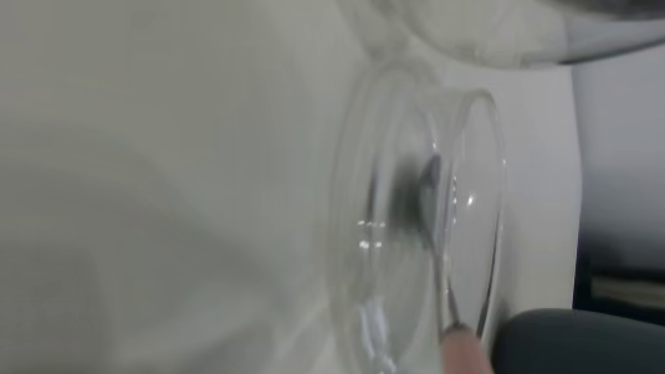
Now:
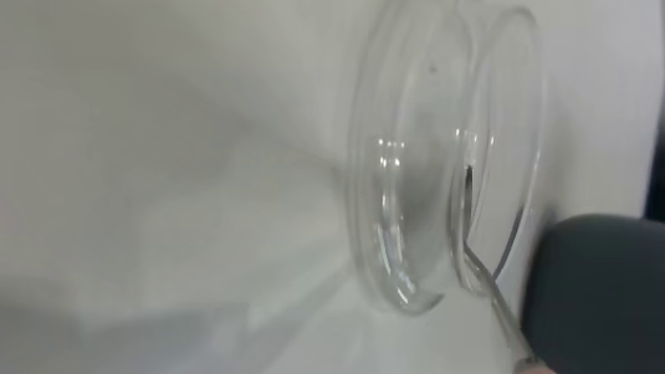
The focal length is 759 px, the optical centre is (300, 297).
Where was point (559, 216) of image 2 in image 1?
[510, 313]
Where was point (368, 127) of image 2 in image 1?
[353, 210]
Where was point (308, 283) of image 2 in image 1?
[305, 361]
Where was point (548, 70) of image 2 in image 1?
[494, 170]
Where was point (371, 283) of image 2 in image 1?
[357, 364]
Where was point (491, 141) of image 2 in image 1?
[452, 232]
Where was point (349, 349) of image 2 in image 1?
out of view
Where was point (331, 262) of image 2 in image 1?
[323, 340]
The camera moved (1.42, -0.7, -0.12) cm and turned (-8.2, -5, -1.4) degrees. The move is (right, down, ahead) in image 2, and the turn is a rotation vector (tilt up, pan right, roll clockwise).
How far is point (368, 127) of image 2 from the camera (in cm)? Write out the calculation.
Same point in image 1: (353, 210)
Lens distortion: small
Corrected for the turn = (353, 210) rotated by (8.2, 5, 1.4) degrees = (426, 98)
Shift in x = 426 - 368 = 58 px
Pixels from centre = 426 - 300 = 126 px
Depth = (focal length · move right - pixels from centre · move ahead) / shift = (759 · 1.42 - 126 · (-0.12)) / 58 = (1077.78 - (-15.12)) / 58 = 1092.9 / 58 = 18.8 cm
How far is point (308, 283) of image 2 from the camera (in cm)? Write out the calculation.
Same point in image 1: (305, 361)
Lens distortion: small
Corrected for the turn = (305, 361) rotated by (8.2, 5, 1.4) degrees = (371, 253)
Shift in x = 371 - 308 = 63 px
Pixels from centre = 371 - 300 = 71 px
Depth = (focal length · move right - pixels from centre · move ahead) / shift = (759 · 1.42 - 71 · (-0.12)) / 63 = (1077.78 - (-8.52)) / 63 = 1086.3 / 63 = 17.2 cm
